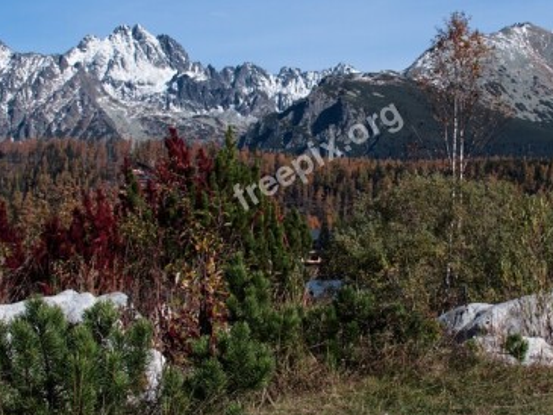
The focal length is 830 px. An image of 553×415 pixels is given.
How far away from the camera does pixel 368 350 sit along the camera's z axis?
26.4 ft

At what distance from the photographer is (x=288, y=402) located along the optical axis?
699 cm

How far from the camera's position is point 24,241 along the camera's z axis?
20.1 meters

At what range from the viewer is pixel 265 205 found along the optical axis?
56.3 ft

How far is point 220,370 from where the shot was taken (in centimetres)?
530

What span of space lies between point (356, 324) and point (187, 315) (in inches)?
64.0

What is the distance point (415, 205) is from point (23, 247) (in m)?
8.53

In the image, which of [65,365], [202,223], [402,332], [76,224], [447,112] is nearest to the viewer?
[65,365]

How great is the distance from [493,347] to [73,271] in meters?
7.60

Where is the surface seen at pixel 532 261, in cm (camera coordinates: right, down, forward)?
(371, 78, 1176)

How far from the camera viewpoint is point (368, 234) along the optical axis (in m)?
17.9

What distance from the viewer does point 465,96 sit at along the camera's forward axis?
757 inches

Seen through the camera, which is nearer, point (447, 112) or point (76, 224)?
point (76, 224)

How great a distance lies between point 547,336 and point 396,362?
2.21 meters

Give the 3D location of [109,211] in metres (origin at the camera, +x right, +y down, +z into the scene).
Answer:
(-3.02, 0.07, 15.50)

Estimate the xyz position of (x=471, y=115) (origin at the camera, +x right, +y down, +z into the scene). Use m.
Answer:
(4.63, -2.17, 19.34)

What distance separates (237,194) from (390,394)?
313 inches

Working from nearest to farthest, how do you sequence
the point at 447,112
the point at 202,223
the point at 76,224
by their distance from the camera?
the point at 202,223 < the point at 76,224 < the point at 447,112

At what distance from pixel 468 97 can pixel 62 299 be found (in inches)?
493

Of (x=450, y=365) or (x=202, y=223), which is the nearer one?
(x=450, y=365)

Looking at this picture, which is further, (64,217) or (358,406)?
(64,217)

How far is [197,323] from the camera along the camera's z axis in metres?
7.76

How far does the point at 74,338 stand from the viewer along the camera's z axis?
15.1 ft
